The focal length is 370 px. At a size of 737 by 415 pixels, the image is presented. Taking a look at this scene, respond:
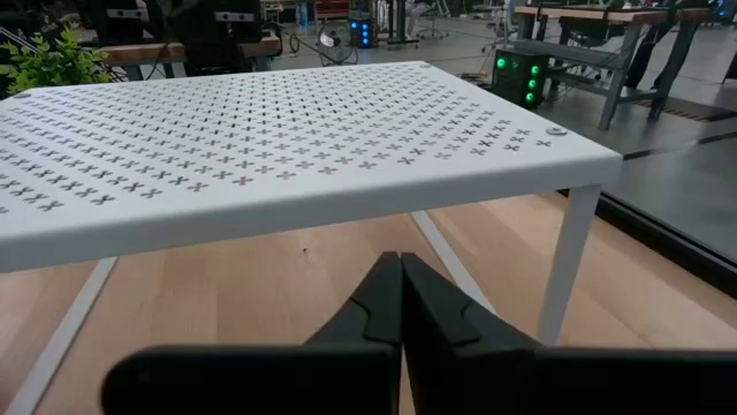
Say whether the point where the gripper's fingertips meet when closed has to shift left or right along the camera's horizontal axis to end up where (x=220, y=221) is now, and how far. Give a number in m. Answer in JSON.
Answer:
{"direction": "left", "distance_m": 0.063}

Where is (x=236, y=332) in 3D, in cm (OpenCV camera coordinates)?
(-9.4, 9.2, 27.0)

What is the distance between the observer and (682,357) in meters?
0.035

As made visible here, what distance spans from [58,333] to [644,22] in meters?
3.537

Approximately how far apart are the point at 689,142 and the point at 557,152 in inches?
137.09

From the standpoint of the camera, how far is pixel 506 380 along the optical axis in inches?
1.65

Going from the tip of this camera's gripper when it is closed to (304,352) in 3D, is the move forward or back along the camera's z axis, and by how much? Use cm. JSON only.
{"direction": "back", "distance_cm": 7.5}

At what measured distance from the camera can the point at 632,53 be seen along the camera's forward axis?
2.770 m

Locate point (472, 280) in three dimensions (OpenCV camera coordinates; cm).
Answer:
(8.9, 6.2, 31.2)

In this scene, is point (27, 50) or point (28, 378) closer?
point (28, 378)

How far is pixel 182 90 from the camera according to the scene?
0.270 m

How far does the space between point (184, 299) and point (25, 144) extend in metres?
0.157

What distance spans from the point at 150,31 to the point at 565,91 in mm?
4262

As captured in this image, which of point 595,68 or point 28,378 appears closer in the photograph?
point 28,378

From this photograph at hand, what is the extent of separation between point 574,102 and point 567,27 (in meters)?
0.685

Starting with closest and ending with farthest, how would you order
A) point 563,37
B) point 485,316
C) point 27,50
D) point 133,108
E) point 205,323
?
point 485,316 < point 133,108 < point 205,323 < point 27,50 < point 563,37

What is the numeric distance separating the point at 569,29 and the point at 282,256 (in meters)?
4.085

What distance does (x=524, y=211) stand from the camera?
1.318 feet

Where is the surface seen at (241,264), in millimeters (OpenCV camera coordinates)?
(-113, 53, 337)

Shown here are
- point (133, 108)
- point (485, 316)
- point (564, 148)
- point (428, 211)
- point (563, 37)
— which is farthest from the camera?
point (563, 37)

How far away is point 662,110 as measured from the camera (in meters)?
3.305

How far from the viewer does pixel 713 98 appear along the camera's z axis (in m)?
3.577

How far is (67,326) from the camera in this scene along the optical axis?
27.7 cm

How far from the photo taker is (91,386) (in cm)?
23.4

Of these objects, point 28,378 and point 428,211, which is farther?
point 428,211

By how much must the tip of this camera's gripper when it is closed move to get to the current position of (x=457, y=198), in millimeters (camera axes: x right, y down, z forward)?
(26, -21, 42)

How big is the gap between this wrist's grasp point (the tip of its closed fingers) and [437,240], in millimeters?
260
